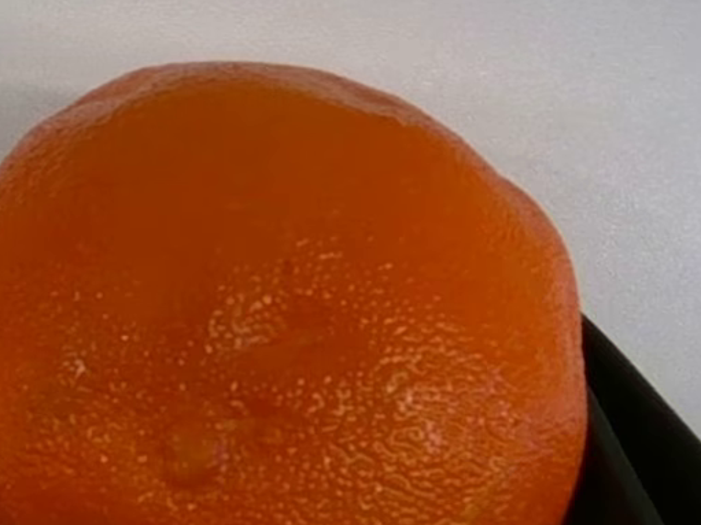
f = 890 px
Q: what depth is the orange at (246, 391) at
[cm]
A: Relative to the camera, the orange at (246, 391) sits at a depth of 7.1 centimetres.
Q: what depth is the spot at (660, 176) at
[cm]
A: From the look of it, the spot at (660, 176) is 15.7 centimetres from the camera.
Q: what is distance between the spot at (169, 396) and the orange at (246, 391)
[cm]
A: The distance separating the spot at (169, 396) and the orange at (246, 391) is roughly 0.6 centimetres.
Q: In this picture, how far from the camera is the spot at (685, 321) (cm)?
A: In this image, the depth of the spot at (685, 321) is roughly 16.0 centimetres.
Q: Which is nearer in depth, the spot at (169, 396) or the spot at (593, 62)?
A: Of the two, the spot at (169, 396) and the spot at (593, 62), the one nearest the camera is the spot at (169, 396).
Q: Which is the more faraway one, the spot at (693, 498) or the spot at (179, 406)?
A: Comparing the spot at (179, 406) and the spot at (693, 498), the more distant object is the spot at (693, 498).
Q: I'd like the distance from the camera to the spot at (460, 226). [cm]
A: From the look of it, the spot at (460, 226) is 8.2 centimetres from the camera.
